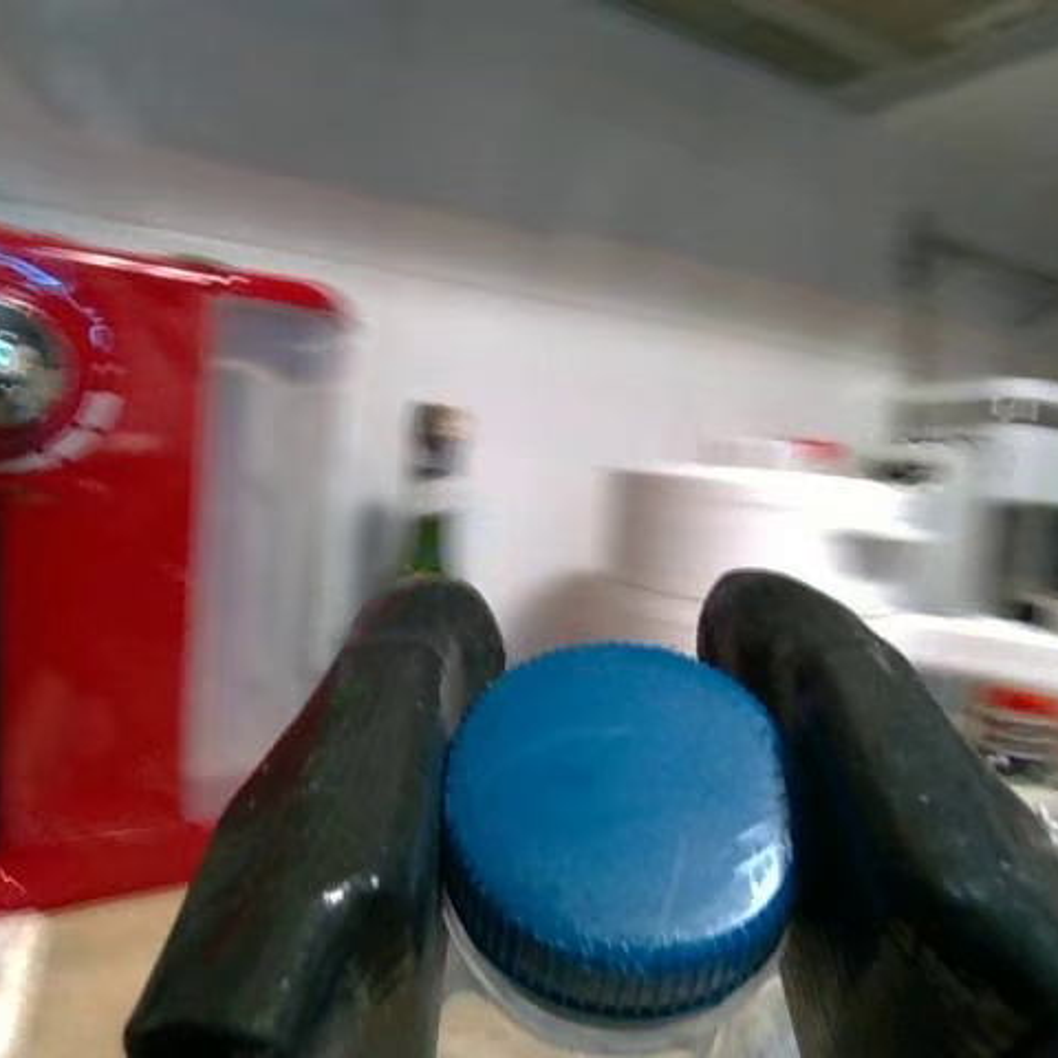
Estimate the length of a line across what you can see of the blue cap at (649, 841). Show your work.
Actual size: about 2.6 cm
Edge pixels: (447, 866), (790, 825)
Apparent size = sqrt((790 - 447)^2 + (866 - 825)^2) = 345 px
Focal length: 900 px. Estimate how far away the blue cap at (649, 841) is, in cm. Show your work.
Distance from the camera = focal length * actual size / apparent size = 900 * 2.6 / 345 = 6.8 cm
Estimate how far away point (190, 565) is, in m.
0.367
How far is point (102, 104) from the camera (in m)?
0.514
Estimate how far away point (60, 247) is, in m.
0.331
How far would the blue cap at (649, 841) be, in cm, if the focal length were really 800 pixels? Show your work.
Distance from the camera = focal length * actual size / apparent size = 800 * 2.6 / 345 = 6.0 cm
